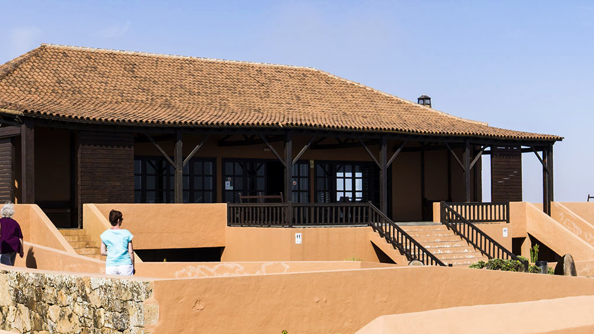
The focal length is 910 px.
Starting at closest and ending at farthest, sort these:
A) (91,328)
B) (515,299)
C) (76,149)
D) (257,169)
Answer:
(91,328), (515,299), (76,149), (257,169)

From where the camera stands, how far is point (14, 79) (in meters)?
23.1

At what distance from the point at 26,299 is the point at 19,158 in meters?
11.3

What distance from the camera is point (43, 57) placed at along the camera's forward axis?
83.5 ft

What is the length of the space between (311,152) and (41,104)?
360 inches

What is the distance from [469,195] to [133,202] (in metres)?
9.74

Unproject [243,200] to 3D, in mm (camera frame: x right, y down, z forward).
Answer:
(-1533, 976, 25956)

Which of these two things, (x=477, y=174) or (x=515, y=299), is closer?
(x=515, y=299)

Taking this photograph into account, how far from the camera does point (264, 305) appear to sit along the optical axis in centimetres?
1067

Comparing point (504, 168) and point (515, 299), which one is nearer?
point (515, 299)

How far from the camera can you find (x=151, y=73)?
26.4m

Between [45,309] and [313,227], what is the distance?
11760 millimetres

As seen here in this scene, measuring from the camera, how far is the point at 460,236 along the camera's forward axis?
2410cm

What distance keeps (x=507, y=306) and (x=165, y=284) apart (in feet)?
13.2

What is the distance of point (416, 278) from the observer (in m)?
12.9

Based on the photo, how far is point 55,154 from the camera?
22.7 m

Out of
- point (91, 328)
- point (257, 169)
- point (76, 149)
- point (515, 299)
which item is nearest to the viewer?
point (91, 328)

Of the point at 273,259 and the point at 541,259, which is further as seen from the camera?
the point at 541,259

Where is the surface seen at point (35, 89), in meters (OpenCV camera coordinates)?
(-6.60, -1.96, 22.62)

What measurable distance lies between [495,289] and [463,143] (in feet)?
43.3

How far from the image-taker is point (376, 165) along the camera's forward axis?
28.1m

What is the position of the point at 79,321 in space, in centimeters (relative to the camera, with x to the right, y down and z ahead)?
(-246, 175, 1010)

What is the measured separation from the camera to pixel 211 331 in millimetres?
10092
